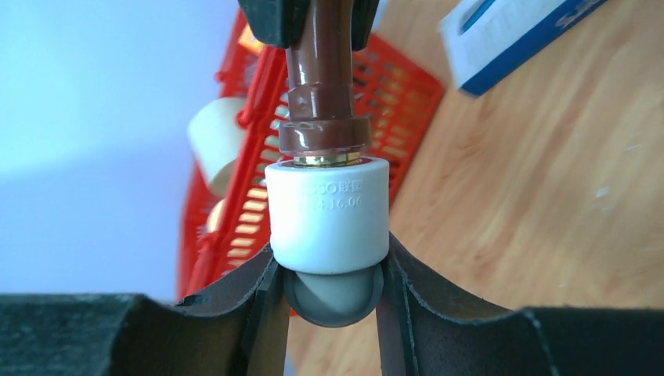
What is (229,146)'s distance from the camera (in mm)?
464

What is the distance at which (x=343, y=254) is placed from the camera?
0.10 metres

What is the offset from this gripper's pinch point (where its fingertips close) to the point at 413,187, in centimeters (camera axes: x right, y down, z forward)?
(10.2, -2.2, 30.8)

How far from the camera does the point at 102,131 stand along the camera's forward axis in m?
0.58

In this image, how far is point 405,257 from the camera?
0.345 feet

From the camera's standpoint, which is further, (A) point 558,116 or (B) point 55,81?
(B) point 55,81

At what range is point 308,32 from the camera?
0.292 ft

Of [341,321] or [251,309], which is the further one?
[341,321]

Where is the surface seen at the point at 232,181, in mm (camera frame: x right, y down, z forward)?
(-111, -10, 354)

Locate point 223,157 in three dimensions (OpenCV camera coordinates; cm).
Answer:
(-15.7, -4.6, 46.4)

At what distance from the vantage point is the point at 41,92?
0.53 m

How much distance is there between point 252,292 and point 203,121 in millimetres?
463

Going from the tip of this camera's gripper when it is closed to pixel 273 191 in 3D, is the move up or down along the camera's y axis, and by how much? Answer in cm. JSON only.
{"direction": "up", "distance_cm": 1.7}

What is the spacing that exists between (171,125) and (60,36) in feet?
0.64

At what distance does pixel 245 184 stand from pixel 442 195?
0.23 meters

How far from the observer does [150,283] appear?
71.9cm

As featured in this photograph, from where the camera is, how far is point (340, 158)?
9.6 cm

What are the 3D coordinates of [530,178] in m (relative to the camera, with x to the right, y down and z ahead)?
(0.182, -0.012, 0.319)

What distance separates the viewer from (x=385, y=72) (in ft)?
1.26

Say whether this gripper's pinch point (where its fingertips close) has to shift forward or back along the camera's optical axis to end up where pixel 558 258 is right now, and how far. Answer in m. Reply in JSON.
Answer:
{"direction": "forward", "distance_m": 0.133}

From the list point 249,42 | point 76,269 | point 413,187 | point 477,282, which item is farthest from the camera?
point 76,269

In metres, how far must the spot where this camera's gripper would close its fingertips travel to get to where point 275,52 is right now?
0.22

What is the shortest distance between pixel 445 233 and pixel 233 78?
1.422 ft

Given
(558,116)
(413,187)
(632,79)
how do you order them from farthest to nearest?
(413,187), (558,116), (632,79)

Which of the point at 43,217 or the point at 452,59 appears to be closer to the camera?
the point at 452,59

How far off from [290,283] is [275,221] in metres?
0.02

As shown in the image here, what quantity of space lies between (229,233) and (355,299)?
300 millimetres
